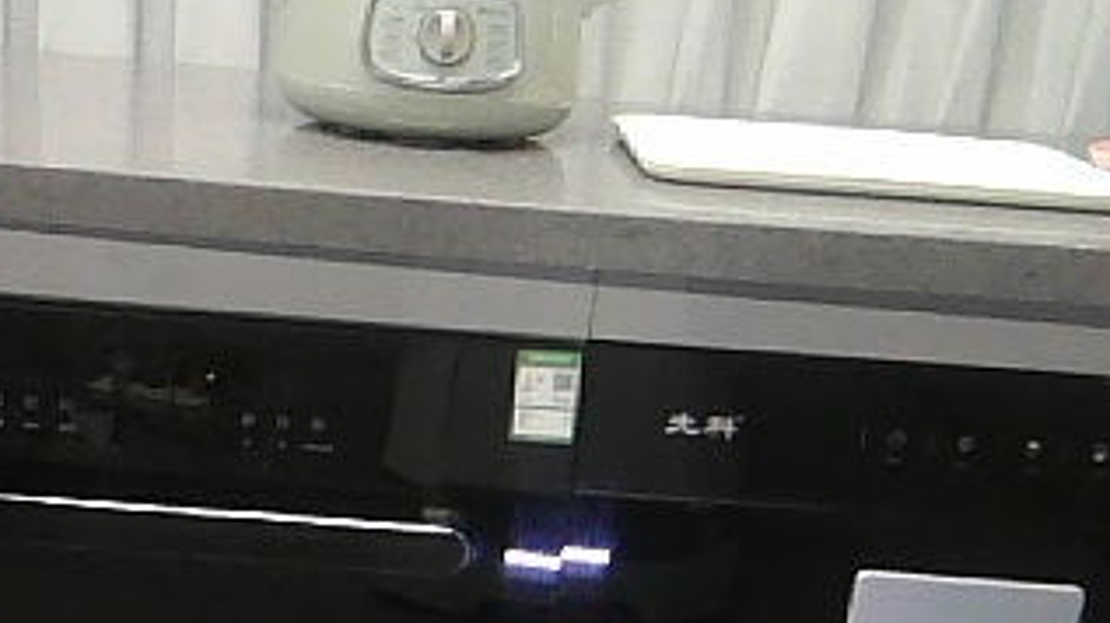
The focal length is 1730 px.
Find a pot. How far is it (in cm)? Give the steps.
Location: (418, 43)
Edge pixels: (274, 33), (574, 51)
Span in pixels = sqrt((574 - 274)^2 + (51 - 33)^2) = 301 px
True span: about 23.2 cm
Depth = focal length * true span / span in pixels = 1730 * 23.2 / 301 = 133.3 cm
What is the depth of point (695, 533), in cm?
122.2
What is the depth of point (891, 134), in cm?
153.8
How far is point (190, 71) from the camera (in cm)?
164.1
